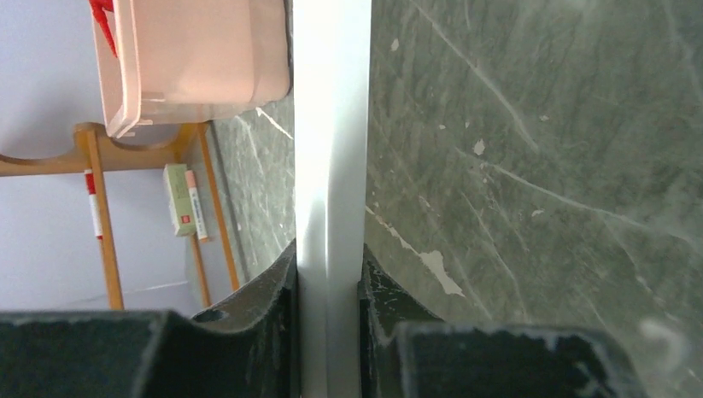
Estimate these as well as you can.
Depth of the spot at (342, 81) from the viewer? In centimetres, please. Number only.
8.7

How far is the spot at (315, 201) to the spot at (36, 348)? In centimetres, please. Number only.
6.8

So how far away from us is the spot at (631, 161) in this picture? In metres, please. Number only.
0.148

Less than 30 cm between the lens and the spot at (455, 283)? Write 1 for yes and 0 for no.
1

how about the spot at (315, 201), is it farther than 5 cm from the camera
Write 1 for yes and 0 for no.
1

